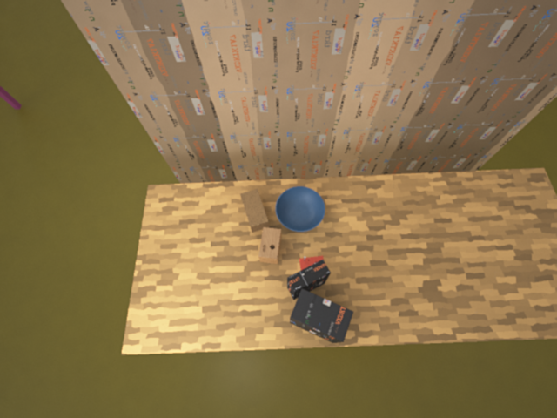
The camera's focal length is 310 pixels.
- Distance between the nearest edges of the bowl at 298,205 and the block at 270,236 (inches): 0.8in
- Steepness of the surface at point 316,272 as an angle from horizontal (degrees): 0 deg
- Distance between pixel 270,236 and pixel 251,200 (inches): 5.7in
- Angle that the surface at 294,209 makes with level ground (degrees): 2 deg
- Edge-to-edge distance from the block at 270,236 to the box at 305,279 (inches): 3.1in
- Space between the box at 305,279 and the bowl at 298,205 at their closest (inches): 4.9in
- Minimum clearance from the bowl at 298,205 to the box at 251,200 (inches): 1.2in
